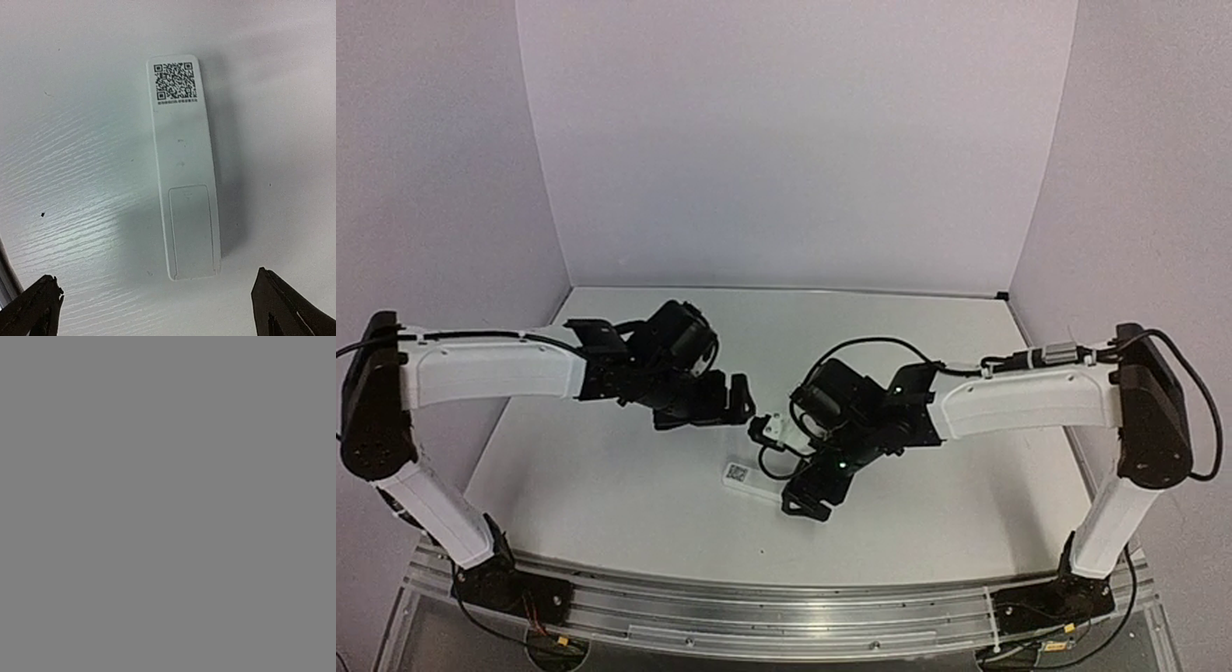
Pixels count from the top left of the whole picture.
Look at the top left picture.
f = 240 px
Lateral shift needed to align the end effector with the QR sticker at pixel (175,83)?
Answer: Estimate: 1.4 cm to the right.
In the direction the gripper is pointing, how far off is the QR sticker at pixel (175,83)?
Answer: Approximately 9.5 cm.
